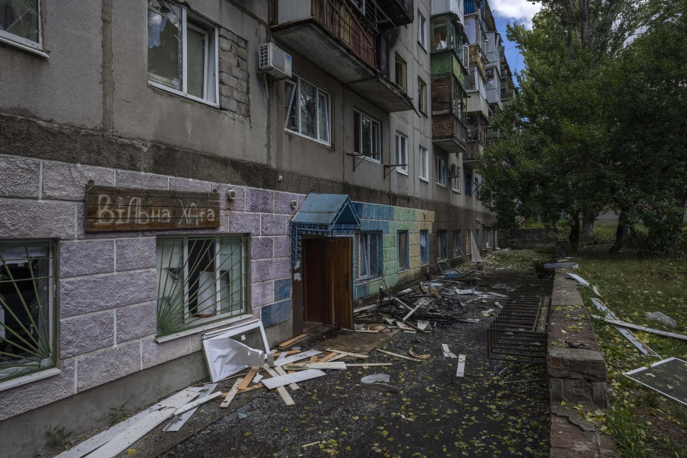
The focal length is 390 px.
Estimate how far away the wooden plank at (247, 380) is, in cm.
585.2
